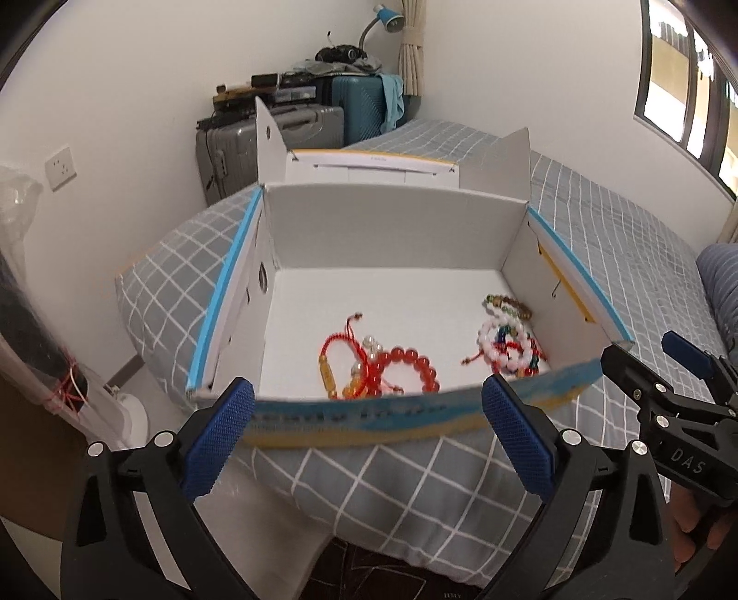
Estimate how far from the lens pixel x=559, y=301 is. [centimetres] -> Around 27.2 centimetres
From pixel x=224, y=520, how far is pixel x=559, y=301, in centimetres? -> Around 90.1 centimetres
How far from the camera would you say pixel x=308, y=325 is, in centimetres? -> Around 30.2 centimetres
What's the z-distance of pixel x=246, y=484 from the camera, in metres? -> Around 0.624 metres
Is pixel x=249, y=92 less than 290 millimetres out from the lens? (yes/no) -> No
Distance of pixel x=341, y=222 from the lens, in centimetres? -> Around 31.7 centimetres
